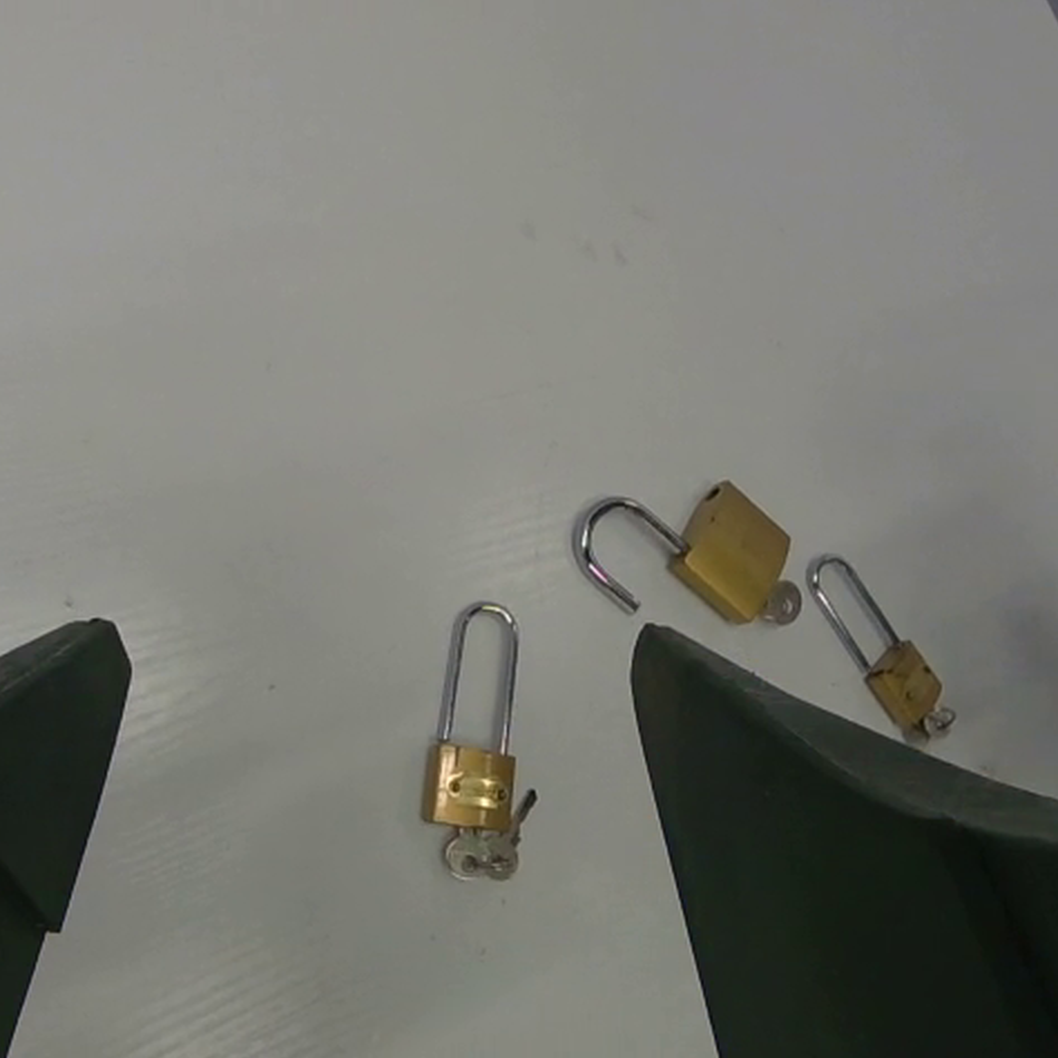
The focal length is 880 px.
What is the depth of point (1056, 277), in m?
0.53
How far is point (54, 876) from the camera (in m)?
0.12
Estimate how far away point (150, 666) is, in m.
0.28
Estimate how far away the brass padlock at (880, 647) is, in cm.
39.0
